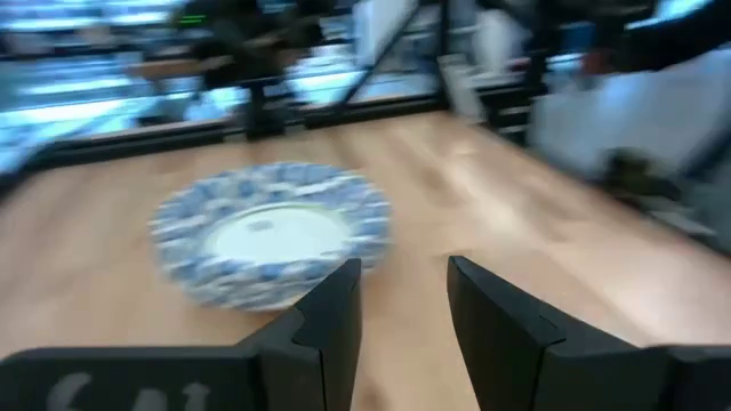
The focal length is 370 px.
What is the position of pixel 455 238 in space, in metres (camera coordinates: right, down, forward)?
(0.085, 0.028, 0.368)

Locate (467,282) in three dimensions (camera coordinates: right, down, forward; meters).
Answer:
(0.023, 0.017, 0.087)

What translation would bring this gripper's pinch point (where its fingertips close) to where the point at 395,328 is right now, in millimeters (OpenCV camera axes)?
(9, 68, 163)

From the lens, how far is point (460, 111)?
702mm

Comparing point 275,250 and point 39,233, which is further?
point 39,233

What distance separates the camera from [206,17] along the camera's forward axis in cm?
46.7

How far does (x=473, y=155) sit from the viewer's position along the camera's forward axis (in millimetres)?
549

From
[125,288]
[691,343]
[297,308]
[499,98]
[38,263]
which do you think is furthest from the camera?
[499,98]

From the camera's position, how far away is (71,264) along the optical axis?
1.209 ft

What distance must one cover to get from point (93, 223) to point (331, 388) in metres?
0.496

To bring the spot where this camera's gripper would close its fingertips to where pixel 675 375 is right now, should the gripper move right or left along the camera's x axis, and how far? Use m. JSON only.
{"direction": "right", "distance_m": 0.020}

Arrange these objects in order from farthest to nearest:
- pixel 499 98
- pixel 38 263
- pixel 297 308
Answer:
pixel 499 98
pixel 38 263
pixel 297 308

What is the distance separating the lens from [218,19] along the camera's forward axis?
0.458m

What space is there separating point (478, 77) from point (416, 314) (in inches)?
29.16

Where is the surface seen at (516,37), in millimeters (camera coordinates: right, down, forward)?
(322, -376, 801)

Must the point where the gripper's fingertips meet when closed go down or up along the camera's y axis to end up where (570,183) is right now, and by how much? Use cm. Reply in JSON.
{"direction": "up", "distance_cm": 5.2}

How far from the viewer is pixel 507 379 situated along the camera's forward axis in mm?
70

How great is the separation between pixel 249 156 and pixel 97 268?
0.287 m

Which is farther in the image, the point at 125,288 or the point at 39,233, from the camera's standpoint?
the point at 39,233

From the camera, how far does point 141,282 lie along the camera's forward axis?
13.25 inches

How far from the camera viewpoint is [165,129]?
69.1 cm

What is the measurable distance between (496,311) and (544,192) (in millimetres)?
414

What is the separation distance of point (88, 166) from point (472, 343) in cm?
72.1

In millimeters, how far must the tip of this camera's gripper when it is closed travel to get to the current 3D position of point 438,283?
212

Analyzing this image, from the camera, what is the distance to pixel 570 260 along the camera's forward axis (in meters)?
0.327

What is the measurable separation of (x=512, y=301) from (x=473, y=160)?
48.6 cm

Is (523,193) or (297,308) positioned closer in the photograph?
(297,308)
